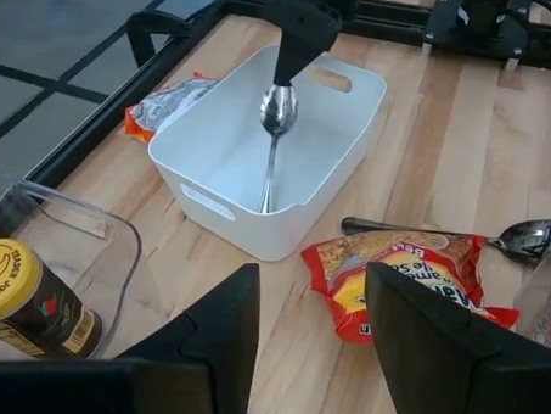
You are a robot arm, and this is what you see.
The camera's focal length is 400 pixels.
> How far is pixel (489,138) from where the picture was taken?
423 mm
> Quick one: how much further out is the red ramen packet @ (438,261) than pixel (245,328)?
200 mm
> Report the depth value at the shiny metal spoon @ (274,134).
392 mm
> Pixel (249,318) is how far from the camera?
84 mm
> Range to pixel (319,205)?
346 mm
